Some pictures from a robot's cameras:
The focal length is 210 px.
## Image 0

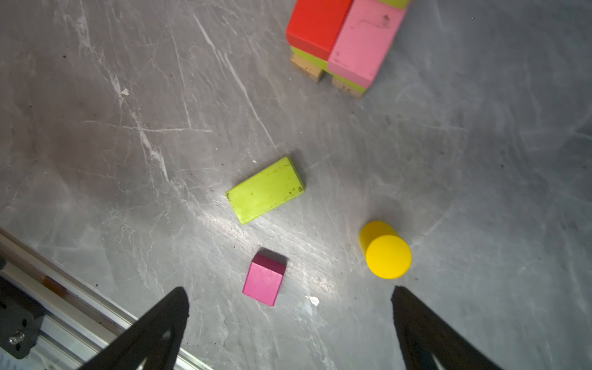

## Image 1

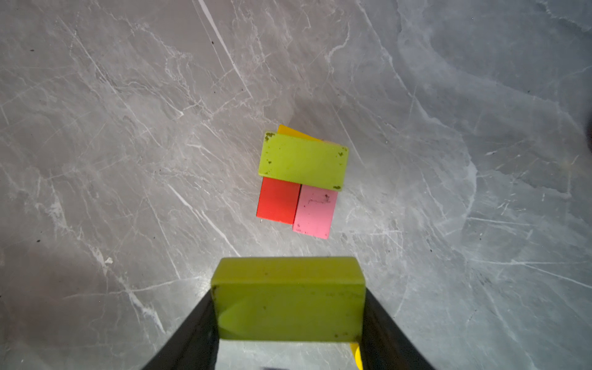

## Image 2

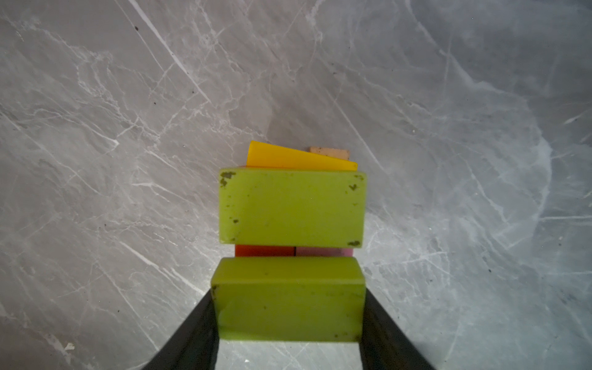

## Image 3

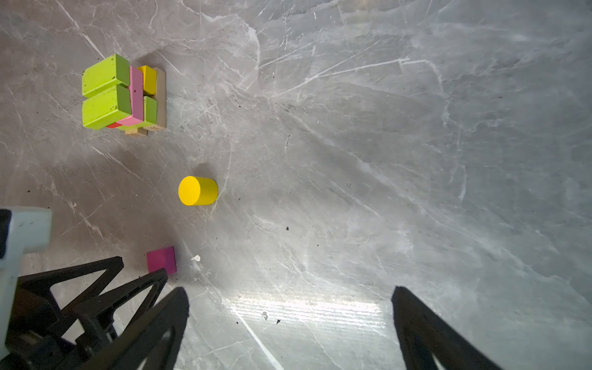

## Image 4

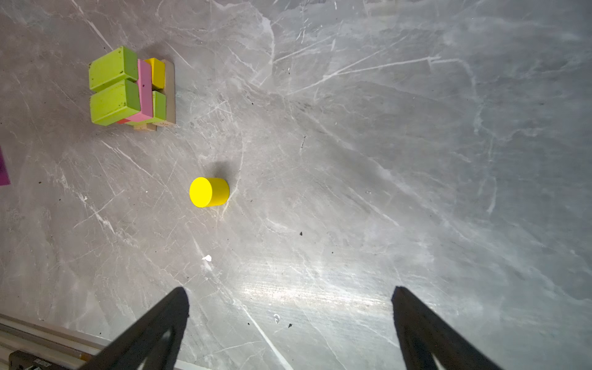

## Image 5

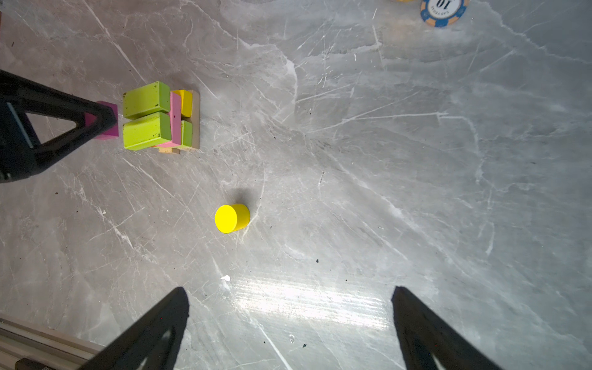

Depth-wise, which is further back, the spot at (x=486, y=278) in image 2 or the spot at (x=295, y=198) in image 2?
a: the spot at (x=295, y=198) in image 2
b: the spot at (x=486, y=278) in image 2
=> b
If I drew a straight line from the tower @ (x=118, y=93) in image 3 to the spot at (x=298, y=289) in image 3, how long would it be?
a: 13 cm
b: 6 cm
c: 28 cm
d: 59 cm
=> c
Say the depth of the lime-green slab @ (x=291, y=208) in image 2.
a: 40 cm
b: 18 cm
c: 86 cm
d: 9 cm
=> d
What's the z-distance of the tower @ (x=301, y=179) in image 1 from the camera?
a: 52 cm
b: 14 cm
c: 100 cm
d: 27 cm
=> b
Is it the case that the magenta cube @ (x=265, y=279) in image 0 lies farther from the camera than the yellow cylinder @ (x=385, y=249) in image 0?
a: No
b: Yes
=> b
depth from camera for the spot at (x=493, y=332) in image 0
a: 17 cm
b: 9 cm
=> a
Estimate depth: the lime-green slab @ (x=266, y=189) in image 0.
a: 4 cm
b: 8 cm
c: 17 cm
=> c
